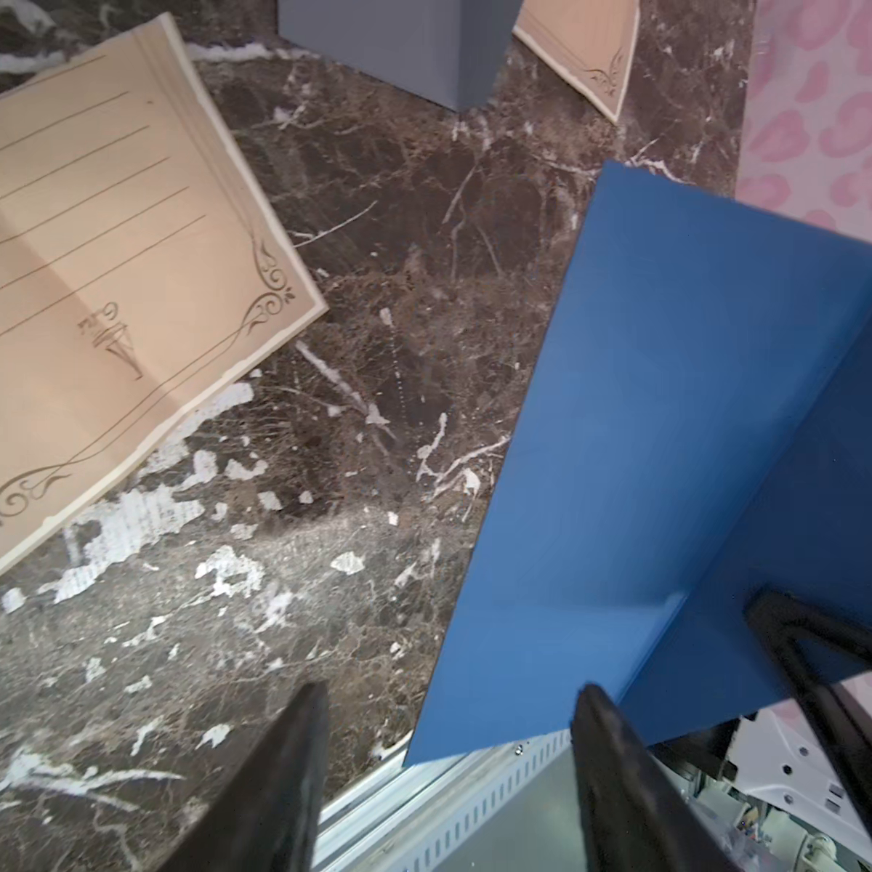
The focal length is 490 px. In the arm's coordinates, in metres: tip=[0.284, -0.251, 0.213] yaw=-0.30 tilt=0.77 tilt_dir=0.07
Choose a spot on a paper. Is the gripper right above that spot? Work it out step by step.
Paper: at (40, 270)
Spot straight below the gripper: (184, 479)
Offset right in the picture ≈ -0.041 m
Offset up in the picture ≈ 0.089 m
Picture right, in the arm's axes = (cos(yaw), sin(yaw)) = (cos(-0.30), sin(-0.30)) = (0.955, -0.296)
Picture up, in the arm's axes = (-sin(yaw), cos(yaw)) = (0.296, 0.955)
Move = offset right · picture right + offset up · picture up = -0.041 · (0.955, -0.296) + 0.089 · (0.296, 0.955) = (-0.013, 0.097) m
New position = tip + move = (0.284, -0.251) + (-0.013, 0.097) = (0.271, -0.154) m
Length of the move = √((-0.013)² + 0.097²) = 0.098 m
Lined up (within 0.02 m)? 0.098 ≥ 0.02, so no
